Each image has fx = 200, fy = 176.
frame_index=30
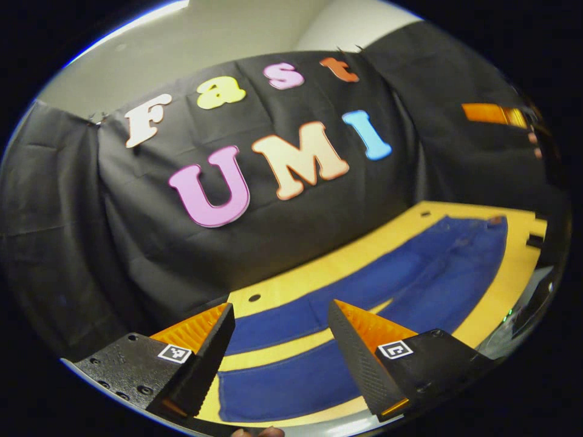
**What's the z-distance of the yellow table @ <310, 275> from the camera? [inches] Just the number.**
27.2

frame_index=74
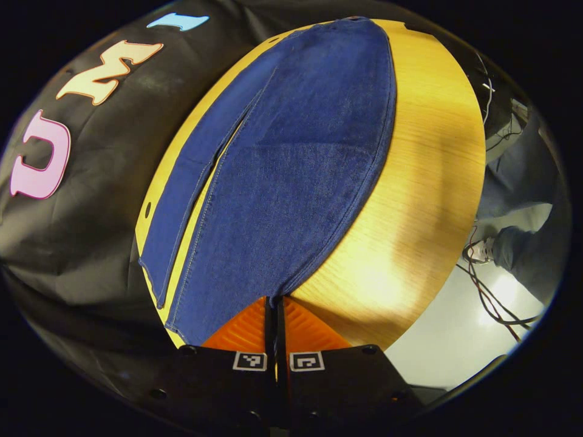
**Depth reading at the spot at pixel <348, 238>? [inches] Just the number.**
5.1

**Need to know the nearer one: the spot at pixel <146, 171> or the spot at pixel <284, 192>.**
spot at pixel <284, 192>

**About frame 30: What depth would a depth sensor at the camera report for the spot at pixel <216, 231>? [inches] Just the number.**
29.3

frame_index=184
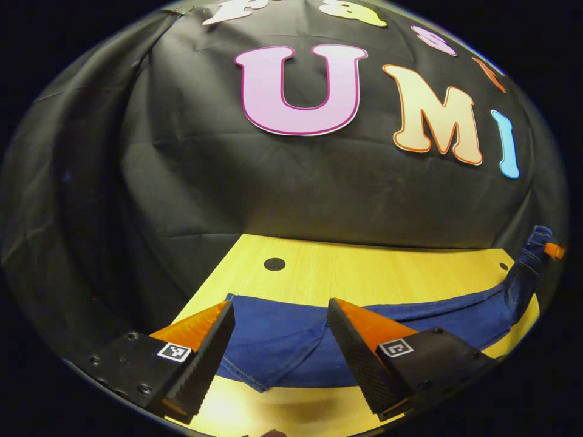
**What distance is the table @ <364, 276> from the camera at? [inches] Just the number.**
17.1

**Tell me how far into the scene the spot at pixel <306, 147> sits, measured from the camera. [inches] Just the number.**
16.7

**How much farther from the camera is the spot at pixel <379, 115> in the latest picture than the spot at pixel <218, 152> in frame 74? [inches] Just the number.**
3.9

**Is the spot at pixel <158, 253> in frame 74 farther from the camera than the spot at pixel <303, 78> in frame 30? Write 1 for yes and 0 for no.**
0

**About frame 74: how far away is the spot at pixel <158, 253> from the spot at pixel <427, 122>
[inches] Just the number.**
18.3

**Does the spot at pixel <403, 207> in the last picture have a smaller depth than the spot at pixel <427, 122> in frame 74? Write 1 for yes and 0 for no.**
0

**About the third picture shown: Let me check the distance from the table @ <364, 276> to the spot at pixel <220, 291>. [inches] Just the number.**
13.4

